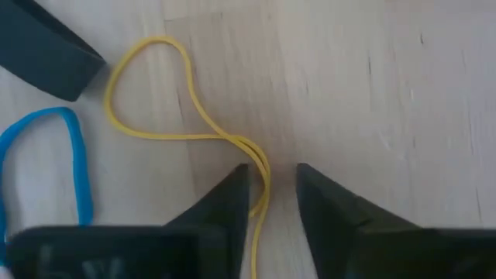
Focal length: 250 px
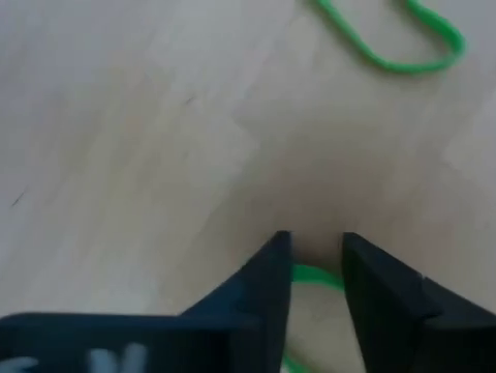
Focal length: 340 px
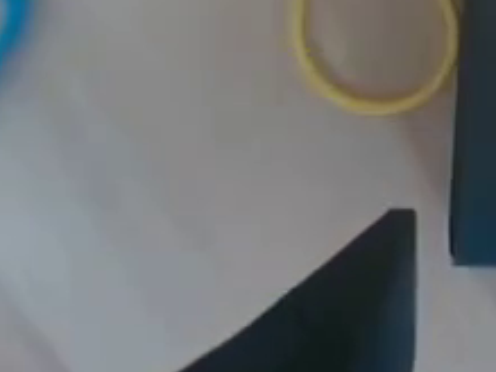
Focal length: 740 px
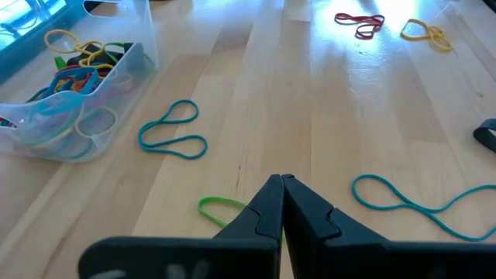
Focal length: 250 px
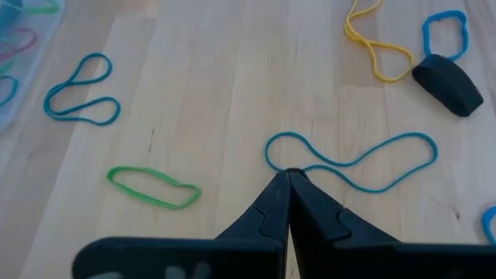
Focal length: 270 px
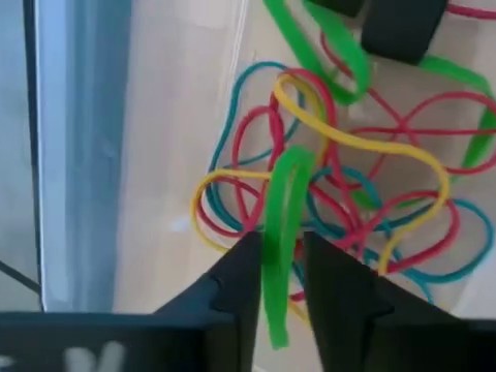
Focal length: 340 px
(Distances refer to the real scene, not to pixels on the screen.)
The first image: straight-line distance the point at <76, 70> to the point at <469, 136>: 0.140 meters
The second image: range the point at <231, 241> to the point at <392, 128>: 0.050 meters
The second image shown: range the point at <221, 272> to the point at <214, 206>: 0.018 meters
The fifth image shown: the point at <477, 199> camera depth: 0.199 meters
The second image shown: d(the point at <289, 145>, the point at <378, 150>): 0.023 meters
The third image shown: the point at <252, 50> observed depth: 0.136 meters
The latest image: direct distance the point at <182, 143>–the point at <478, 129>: 0.121 meters
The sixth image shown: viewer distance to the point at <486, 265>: 0.120 meters
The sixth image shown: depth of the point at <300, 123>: 0.133 meters
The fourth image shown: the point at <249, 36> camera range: 0.386 meters
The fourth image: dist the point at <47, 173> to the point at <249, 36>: 0.310 meters
